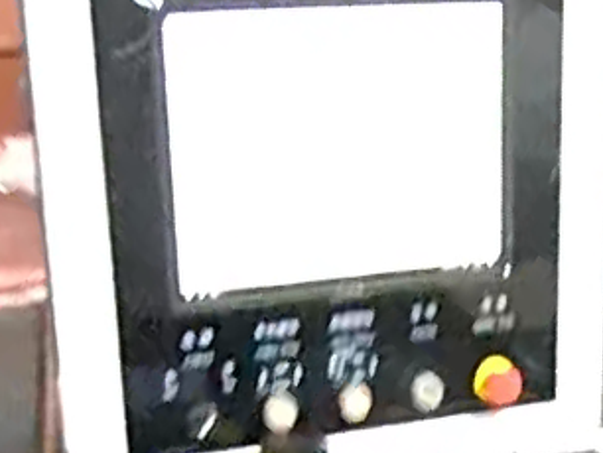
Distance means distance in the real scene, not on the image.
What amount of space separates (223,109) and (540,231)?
36.0 centimetres

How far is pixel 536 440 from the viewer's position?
3.916 feet

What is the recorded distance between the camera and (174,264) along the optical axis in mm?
1094

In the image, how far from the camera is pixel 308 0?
3.568 feet

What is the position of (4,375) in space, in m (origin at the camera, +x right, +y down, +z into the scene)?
(-0.684, 0.345, 2.611)

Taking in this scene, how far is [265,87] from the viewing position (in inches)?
42.86

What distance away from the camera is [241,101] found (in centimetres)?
108.3

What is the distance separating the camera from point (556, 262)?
1.181 m

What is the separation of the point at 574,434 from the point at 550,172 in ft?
0.944

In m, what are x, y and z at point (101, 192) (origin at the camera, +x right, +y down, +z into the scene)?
(-0.187, -0.032, 1.063)

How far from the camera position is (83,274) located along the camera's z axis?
106.6 cm

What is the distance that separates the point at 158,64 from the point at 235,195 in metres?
0.148

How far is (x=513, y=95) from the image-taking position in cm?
114.6

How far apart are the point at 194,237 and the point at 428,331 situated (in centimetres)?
26.5

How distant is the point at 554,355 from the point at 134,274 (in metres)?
0.459

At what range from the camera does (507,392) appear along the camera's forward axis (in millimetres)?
1193

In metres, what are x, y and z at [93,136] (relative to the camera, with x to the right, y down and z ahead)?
(-0.191, -0.082, 1.047)

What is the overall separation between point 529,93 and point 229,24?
31.7 centimetres
